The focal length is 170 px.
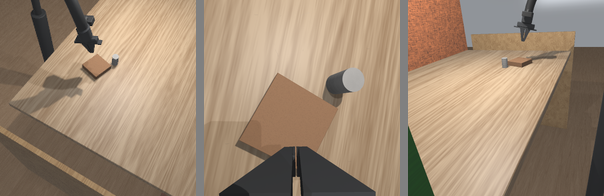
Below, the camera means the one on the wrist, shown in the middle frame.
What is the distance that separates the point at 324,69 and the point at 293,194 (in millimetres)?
205

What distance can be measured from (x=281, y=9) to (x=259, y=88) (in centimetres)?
13.0

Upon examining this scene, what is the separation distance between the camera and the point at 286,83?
0.767 ft

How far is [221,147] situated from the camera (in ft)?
0.760

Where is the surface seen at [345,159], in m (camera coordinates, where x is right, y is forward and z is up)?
(0.072, 0.283, -0.103)

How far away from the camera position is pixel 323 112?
0.811 feet

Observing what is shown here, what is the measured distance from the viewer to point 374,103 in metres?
0.302

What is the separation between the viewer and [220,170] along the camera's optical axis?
230mm

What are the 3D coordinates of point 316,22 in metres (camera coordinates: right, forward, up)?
(0.023, 0.278, 0.126)

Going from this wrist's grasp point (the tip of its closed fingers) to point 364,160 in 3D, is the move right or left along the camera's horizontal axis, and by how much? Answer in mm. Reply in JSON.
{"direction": "right", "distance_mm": 112}

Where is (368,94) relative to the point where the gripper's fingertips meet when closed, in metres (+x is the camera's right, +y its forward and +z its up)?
(0.121, 0.171, 0.051)

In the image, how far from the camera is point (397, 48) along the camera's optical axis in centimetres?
31.9

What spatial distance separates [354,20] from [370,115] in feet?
0.556

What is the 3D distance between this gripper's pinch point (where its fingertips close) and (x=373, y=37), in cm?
26.9

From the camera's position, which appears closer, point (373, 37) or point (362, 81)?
point (362, 81)

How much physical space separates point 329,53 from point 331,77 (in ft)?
0.156

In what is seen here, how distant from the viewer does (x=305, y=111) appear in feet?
0.786

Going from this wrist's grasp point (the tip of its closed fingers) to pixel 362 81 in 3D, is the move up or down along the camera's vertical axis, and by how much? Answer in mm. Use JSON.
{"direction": "up", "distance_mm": 68}

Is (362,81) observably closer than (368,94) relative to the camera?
Yes

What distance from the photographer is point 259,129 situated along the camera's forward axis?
22.1cm

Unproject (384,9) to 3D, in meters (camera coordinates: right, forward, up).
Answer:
(0.150, 0.315, 0.163)

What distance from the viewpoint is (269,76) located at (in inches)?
9.98

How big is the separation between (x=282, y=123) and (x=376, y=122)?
0.175 m

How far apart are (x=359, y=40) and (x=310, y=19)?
0.310 ft
